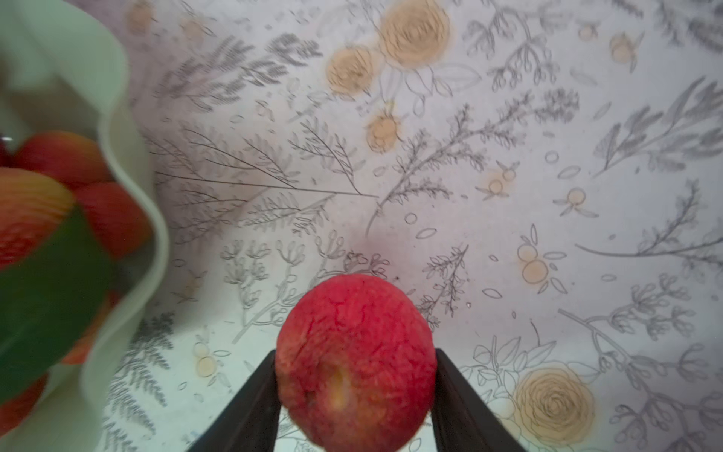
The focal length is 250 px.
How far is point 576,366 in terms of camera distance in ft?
0.425

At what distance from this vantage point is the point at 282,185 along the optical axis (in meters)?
0.150

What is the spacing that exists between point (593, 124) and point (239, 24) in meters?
0.207

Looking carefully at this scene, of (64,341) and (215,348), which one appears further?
(215,348)

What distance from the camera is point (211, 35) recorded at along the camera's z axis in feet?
0.514

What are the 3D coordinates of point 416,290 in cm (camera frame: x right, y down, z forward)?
(3.3, 3.7, 14.0)

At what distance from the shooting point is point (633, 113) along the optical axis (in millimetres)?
129

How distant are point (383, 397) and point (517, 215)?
11.1 centimetres

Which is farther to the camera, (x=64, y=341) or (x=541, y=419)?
(x=541, y=419)

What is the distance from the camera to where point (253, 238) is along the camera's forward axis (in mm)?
151

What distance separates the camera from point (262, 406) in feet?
0.238

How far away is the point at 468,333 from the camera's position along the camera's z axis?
0.446 ft

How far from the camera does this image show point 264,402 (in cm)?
7.4

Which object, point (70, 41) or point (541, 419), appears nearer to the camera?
point (70, 41)

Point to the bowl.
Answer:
(117, 117)

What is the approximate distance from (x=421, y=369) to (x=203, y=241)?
0.140 m

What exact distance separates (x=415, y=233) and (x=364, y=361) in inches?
3.12

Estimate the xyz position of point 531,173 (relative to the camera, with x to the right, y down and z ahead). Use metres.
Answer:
(0.093, -0.023, 0.134)
